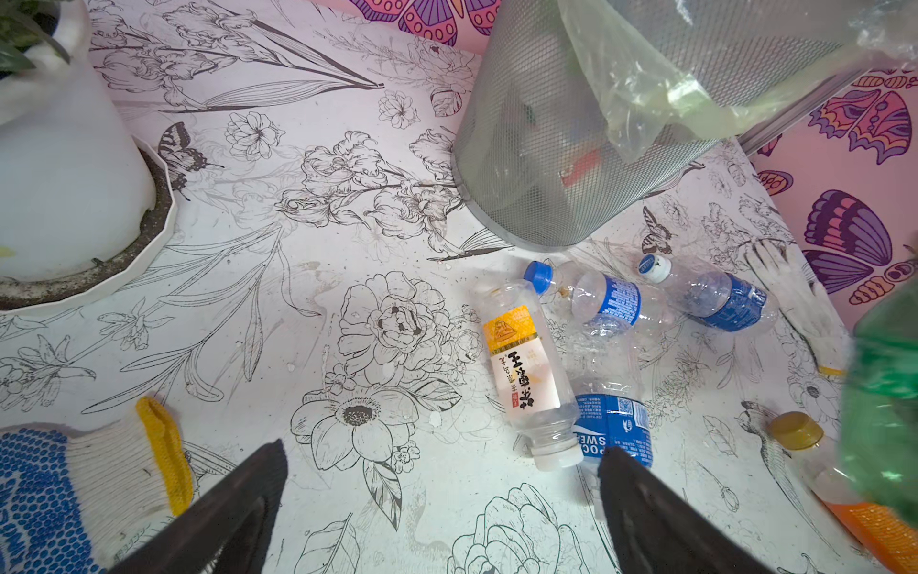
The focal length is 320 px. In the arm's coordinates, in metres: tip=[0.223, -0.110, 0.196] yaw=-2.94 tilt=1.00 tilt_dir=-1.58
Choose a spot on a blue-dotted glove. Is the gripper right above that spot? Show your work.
Blue-dotted glove: pixel (75, 498)
Where the gripper would land: (368, 466)
Error right in the image ≈ -0.177 m
Error up in the image ≈ -0.016 m
Image right, in the arm's axes = (cos(yaw), sin(yaw)) = (cos(-2.94), sin(-2.94)) = (-0.980, -0.200)
Image up, in the arm's axes = (-sin(yaw), cos(yaw)) = (0.200, -0.980)
Move = error right × image right + error up × image up = -0.177 × (-0.980, -0.200) + (-0.016) × (0.200, -0.980) = (0.170, 0.051) m
Goal = tip + move = (0.223, -0.110) + (0.170, 0.051) = (0.393, -0.059) m
Distance to move = √(0.170² + 0.051²) = 0.177 m
Lined up (within 0.02 m)? 0.177 ≥ 0.02, so no
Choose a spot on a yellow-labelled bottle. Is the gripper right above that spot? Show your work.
Yellow-labelled bottle: pixel (527, 368)
Where the gripper would land: (368, 466)
Error right in the image ≈ 0.126 m
Error up in the image ≈ 0.070 m
Image right, in the arm's axes = (cos(yaw), sin(yaw)) = (cos(-2.94), sin(-2.94)) = (-0.980, -0.200)
Image up, in the arm's axes = (-sin(yaw), cos(yaw)) = (0.200, -0.980)
Move = error right × image right + error up × image up = 0.126 × (-0.980, -0.200) + 0.070 × (0.200, -0.980) = (-0.109, -0.094) m
Goal = tip + move = (0.223, -0.110) + (-0.109, -0.094) = (0.114, -0.204) m
Distance to move = √((-0.109)² + (-0.094)²) = 0.144 m
Lined up (within 0.02 m)? 0.144 ≥ 0.02, so no
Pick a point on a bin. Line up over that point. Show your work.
Bin: pixel (522, 123)
Where the gripper would land: (368, 466)
Error right in the image ≈ 0.093 m
Error up in the image ≈ 0.248 m
Image right, in the arm's axes = (cos(yaw), sin(yaw)) = (cos(-2.94), sin(-2.94)) = (-0.980, -0.200)
Image up, in the arm's axes = (-sin(yaw), cos(yaw)) = (0.200, -0.980)
Move = error right × image right + error up × image up = 0.093 × (-0.980, -0.200) + 0.248 × (0.200, -0.980) = (-0.042, -0.262) m
Goal = tip + move = (0.223, -0.110) + (-0.042, -0.262) = (0.181, -0.372) m
Distance to move = √((-0.042)² + (-0.262)²) = 0.265 m
Lined up before the move (within 0.02 m)? 0.265 ≥ 0.02, so no
